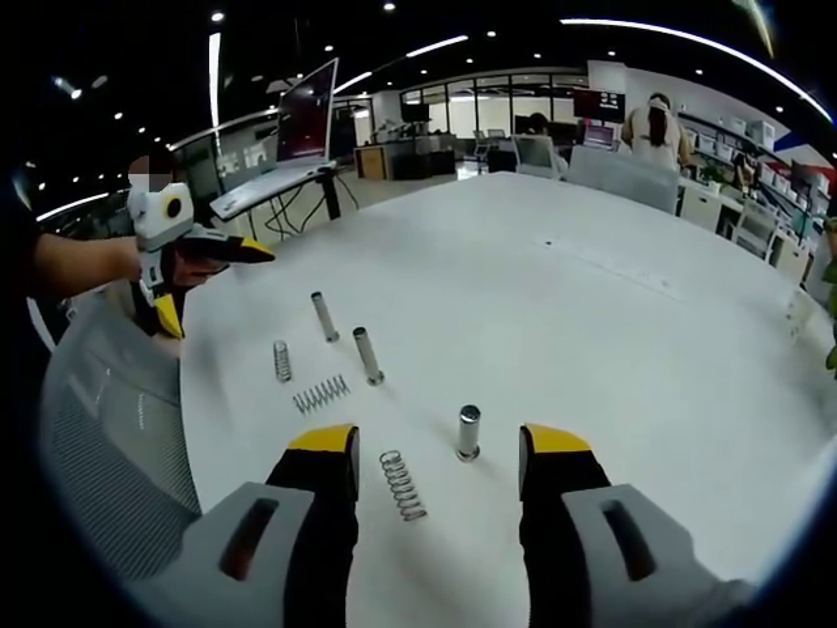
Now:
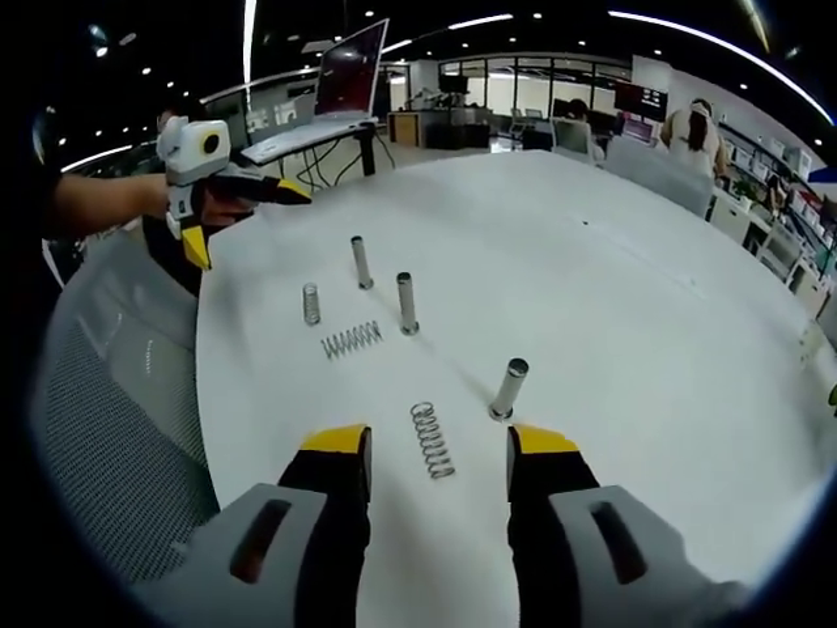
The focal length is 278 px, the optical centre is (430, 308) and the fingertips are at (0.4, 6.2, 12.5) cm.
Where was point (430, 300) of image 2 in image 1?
[393, 347]
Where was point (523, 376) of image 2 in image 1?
[477, 421]
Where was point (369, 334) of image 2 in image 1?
[337, 387]
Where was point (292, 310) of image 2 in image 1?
[265, 368]
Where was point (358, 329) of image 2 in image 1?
[326, 383]
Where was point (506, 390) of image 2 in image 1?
[465, 435]
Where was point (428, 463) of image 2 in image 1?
[400, 507]
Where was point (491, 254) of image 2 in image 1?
[452, 292]
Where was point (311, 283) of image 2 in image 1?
[281, 340]
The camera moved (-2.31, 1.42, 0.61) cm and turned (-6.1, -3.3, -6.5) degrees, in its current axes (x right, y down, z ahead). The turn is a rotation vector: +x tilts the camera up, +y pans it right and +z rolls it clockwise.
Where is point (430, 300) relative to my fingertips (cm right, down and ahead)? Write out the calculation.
In image 1: (393, 347)
Lens distortion: small
With the camera's turn undone = (393, 347) rotated by (6.1, 3.3, 6.5) degrees = (407, 314)
Parallax in x = 407 - 430 = -23 px
Pixels from centre = 407 - 430 = -23 px
Depth = (focal length * move right - pixels from centre * move ahead) / parallax = (278 * (-2.31) - (-23) * 0.61) / (-23) = (-642.18 - (-14.03)) / (-23) = -628.15 / (-23) = 27.3 cm
Right of the camera = (x - centre x) * depth / focal length = (430 - 430) * 27.3 / 278 = 0.0 cm
Down from the camera = (y - centre y) * depth / focal length = (300 - 308) * 27.3 / 278 = -0.8 cm
Offset = (right, down, depth) - fingertips = (0.0, -0.8, 27.3) - (0.4, 6.2, 12.5) = (-0.4, -7.0, 14.8) cm
Would the fingertips close on that exact spot? no
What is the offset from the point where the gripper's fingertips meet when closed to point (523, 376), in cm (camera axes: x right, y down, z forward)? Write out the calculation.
In image 1: (477, 421)
Lens distortion: too large to triangulate
Estimated depth ≈ 14.1 cm
Right of the camera ≈ 5.0 cm
Down from the camera ≈ 3.7 cm
Offset = (right, down, depth) - fingertips = (5.0, 3.7, 14.1) - (0.4, 6.2, 12.5) = (4.6, -2.5, 1.6) cm
Would the fingertips close on that exact spot? no
